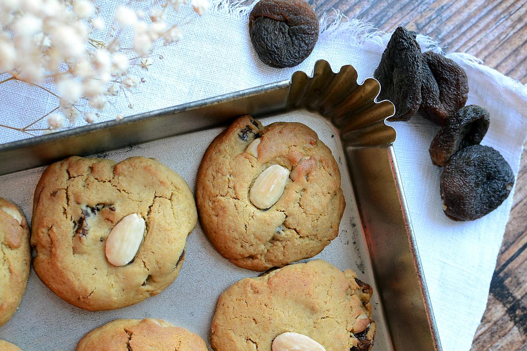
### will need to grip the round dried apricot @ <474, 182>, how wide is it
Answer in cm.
3.0 cm

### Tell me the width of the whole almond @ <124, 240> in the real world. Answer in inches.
0.5 in

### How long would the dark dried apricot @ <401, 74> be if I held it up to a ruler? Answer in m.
0.040 m

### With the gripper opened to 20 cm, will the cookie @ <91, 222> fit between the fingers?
yep

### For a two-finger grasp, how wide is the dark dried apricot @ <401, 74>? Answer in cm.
2.1 cm

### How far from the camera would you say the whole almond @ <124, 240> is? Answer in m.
0.303 m

